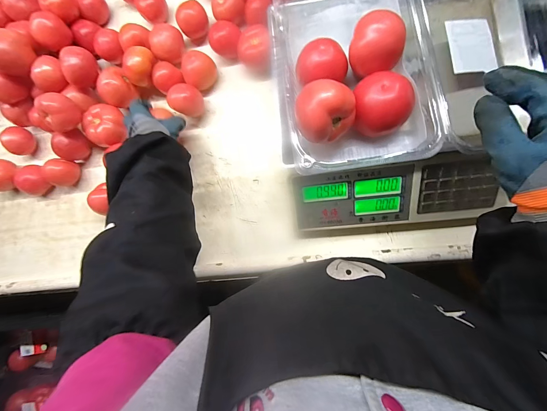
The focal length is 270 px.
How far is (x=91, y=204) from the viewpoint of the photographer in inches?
19.99

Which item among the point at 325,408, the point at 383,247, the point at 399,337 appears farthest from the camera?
the point at 383,247

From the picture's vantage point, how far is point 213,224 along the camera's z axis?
534 mm

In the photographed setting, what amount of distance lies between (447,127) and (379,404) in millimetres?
302

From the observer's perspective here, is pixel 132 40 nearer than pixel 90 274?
No

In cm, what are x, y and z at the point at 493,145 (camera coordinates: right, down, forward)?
(20.8, -5.7, 25.2)

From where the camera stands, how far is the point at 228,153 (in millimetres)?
542

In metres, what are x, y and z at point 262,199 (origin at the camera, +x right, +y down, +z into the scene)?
(-0.022, -0.012, 0.528)

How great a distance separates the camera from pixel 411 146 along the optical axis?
36.2 centimetres

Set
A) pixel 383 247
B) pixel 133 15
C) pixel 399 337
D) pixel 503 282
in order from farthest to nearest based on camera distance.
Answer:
pixel 133 15 → pixel 383 247 → pixel 503 282 → pixel 399 337

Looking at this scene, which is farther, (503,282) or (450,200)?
(450,200)

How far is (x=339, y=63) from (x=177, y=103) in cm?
29.9

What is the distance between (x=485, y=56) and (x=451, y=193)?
0.192 m

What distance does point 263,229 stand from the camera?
52.4cm

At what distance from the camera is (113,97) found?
1.716 feet

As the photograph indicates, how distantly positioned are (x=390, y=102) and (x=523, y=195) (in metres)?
0.166

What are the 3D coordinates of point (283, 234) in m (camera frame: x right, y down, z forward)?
(0.019, 0.056, 0.520)

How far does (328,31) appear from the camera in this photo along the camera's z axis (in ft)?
1.305

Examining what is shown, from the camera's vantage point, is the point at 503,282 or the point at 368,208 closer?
the point at 503,282

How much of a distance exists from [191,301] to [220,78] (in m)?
0.445

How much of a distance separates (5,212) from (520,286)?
0.908m

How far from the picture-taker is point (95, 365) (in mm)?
194

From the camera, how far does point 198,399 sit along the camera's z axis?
168 mm
